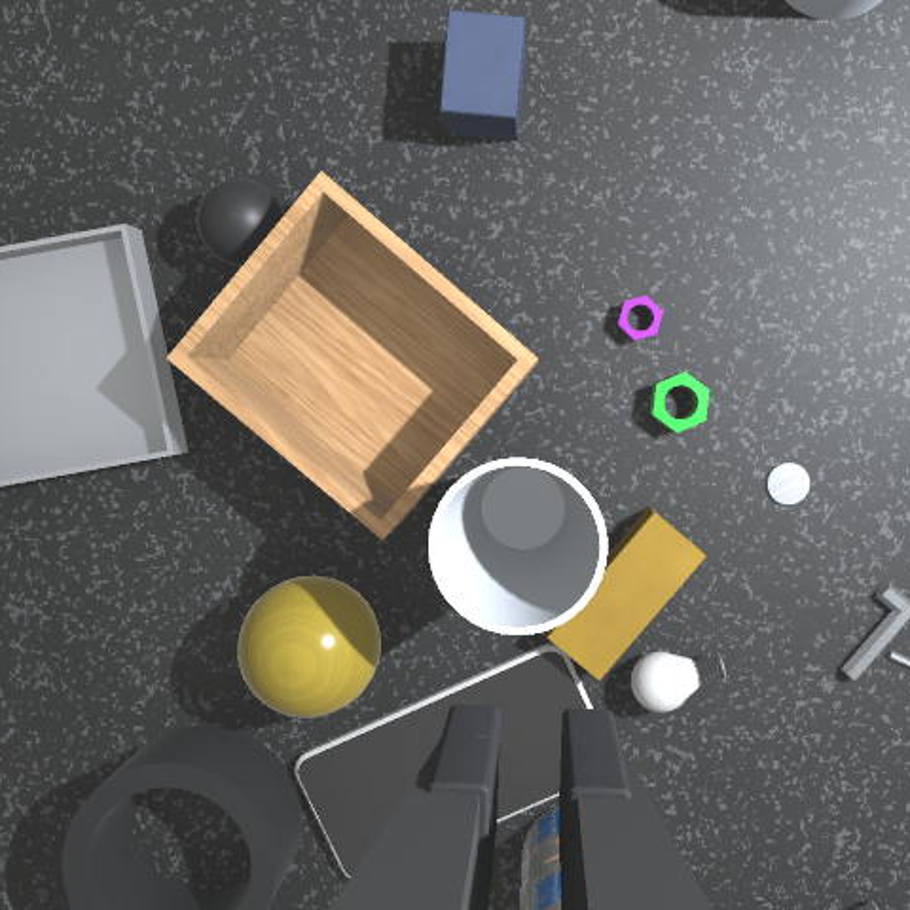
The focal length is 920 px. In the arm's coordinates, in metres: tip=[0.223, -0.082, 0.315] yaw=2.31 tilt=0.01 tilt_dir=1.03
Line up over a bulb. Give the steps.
Bulb: pixel (672, 679)
Going straight down, the gripper lands at: (536, 501)
Gap right in the image ≈ 0.067 m
Gap up in the image ≈ -0.079 m
Image right, in the arm's axes = (cos(yaw), sin(yaw)) = (cos(2.31), sin(2.31)) = (-0.674, 0.739)
Image up, in the arm's axes = (-sin(yaw), cos(yaw)) = (-0.739, -0.674)
Move = gap right × image right + gap up × image up = 0.067 × (-0.674, 0.739) + (-0.079) × (-0.739, -0.674) = (0.013, 0.103) m
New position = tip + move = (0.223, -0.082) + (0.013, 0.103) = (0.236, 0.021) m
Distance to move = √(0.013² + 0.103²) = 0.104 m
Lined up before moving (within 0.02 m)? 0.104 ≥ 0.02, so no
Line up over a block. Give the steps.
Block: pixel (628, 594)
Going straight down, the gripper lands at: (536, 501)
Gap right in the image ≈ 0.046 m
Gap up in the image ≈ -0.040 m
Image right, in the arm's axes = (cos(yaw), sin(yaw)) = (cos(2.31), sin(2.31)) = (-0.674, 0.739)
Image up, in the arm's axes = (-sin(yaw), cos(yaw)) = (-0.739, -0.674)
Move = gap right × image right + gap up × image up = 0.046 × (-0.674, 0.739) + (-0.040) × (-0.739, -0.674) = (-0.001, 0.061) m
New position = tip + move = (0.223, -0.082) + (-0.001, 0.061) = (0.222, -0.021) m
Distance to move = √((-0.001)² + 0.061²) = 0.061 m
Lined up before moving (within 0.02 m)? 0.061 ≥ 0.02, so no
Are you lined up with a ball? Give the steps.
Ball: pixel (309, 647)
Going straight down, the gripper lands at: (536, 501)
Gap right in the image ≈ -0.096 m
Gap up in the image ≈ -0.060 m
Image right, in the arm's axes = (cos(yaw), sin(yaw)) = (cos(2.31), sin(2.31)) = (-0.674, 0.739)
Image up, in the arm's axes = (-sin(yaw), cos(yaw)) = (-0.739, -0.674)
Move = gap right × image right + gap up × image up = -0.096 × (-0.674, 0.739) + (-0.060) × (-0.739, -0.674) = (0.109, -0.031) m
New position = tip + move = (0.223, -0.082) + (0.109, -0.031) = (0.332, -0.113) m
Distance to move = √(0.109² + (-0.031)²) = 0.113 m
Lined up (within 0.02 m)? 0.113 ≥ 0.02, so no
